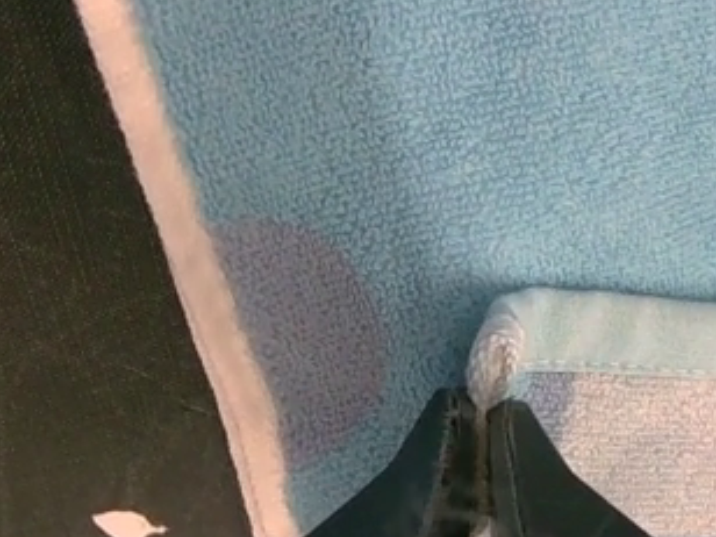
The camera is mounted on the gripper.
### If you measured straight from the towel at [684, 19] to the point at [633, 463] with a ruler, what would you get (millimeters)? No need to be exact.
80 millimetres

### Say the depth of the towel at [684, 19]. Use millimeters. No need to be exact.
142 millimetres

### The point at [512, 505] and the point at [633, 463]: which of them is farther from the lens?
The point at [633, 463]

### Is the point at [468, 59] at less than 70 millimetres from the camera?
No

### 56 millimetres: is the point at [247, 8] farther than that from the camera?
Yes

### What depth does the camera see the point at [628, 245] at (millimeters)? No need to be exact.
153 millimetres

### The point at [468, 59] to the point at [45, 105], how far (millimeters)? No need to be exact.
62 millimetres

